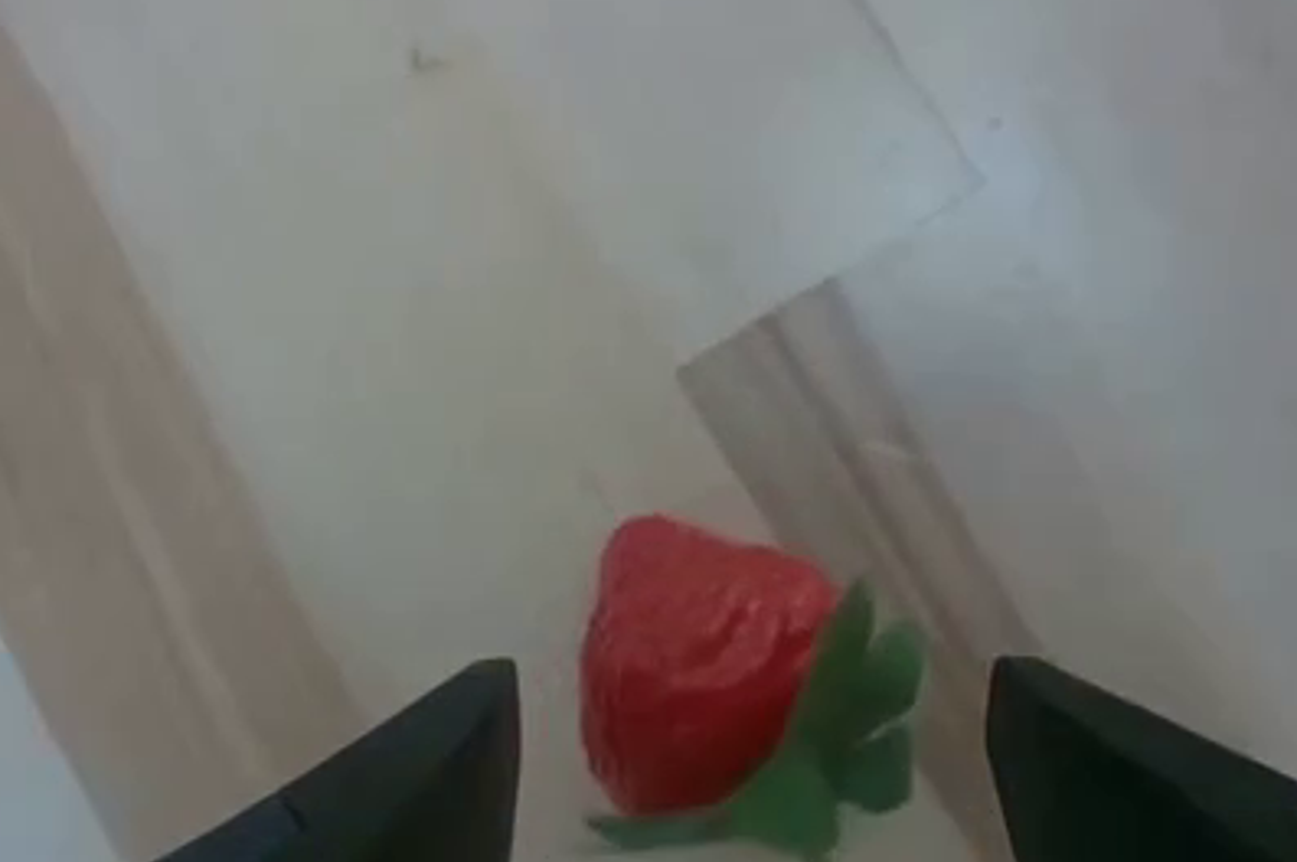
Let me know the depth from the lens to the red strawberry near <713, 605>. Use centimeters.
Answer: 10.2 cm
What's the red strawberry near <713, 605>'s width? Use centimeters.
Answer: 2.1 cm
